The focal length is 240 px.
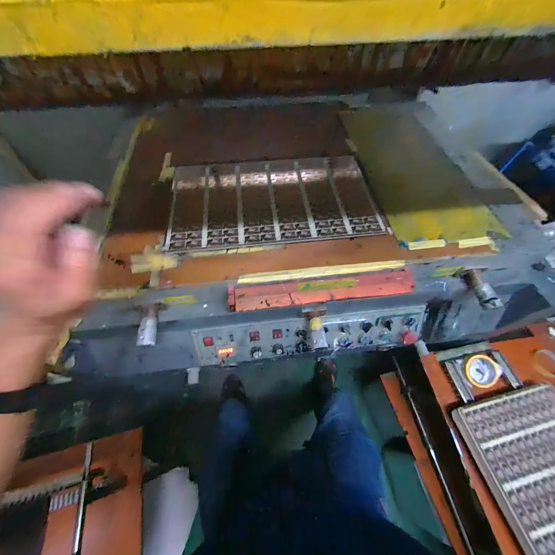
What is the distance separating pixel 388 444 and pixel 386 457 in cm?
5.9

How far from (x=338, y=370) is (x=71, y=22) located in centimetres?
140.5

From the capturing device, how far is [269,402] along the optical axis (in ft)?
3.338

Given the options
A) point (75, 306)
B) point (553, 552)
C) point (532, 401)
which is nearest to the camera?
point (75, 306)

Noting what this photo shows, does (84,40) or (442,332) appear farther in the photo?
(442,332)

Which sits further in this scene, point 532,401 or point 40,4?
point 532,401

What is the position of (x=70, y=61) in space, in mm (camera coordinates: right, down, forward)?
(-133, -138, 155)

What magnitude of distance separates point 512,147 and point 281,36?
6.970 ft

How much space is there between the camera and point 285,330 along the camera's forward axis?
63.2 cm

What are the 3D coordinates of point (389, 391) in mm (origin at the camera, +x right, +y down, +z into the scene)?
(458, 467, 985)

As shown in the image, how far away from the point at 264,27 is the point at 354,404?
4.586 feet

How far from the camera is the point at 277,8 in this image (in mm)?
119

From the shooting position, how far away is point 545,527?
558 millimetres

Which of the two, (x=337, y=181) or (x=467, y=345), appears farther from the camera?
(x=467, y=345)

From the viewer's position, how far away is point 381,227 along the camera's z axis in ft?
1.880

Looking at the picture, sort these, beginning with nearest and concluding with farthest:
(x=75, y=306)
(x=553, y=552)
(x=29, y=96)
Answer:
(x=29, y=96) → (x=75, y=306) → (x=553, y=552)

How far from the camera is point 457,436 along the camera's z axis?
68.3 cm

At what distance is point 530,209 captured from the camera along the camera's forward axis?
64.7 cm

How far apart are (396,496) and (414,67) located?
1452 millimetres

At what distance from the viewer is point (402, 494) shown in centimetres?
101.0

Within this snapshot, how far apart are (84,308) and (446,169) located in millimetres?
1011

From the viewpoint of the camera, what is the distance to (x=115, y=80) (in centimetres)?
16.6

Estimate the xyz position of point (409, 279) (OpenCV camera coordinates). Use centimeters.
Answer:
(29.0, 0.4, 53.0)
